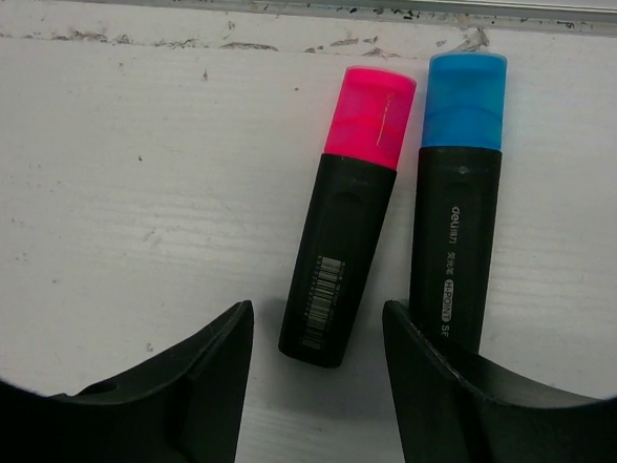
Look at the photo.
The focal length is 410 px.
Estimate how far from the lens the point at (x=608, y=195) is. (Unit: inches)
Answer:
The camera is 5.6 inches from the point at (x=608, y=195).
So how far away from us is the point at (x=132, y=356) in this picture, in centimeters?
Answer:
It's roughly 16.8 centimeters from the lens.
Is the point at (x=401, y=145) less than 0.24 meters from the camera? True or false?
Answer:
true
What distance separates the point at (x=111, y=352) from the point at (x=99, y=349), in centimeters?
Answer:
Somewhere around 0.6 centimeters.
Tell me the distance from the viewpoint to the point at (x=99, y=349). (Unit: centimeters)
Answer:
Maybe 17.1 centimeters.
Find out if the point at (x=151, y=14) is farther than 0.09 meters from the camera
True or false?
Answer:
true
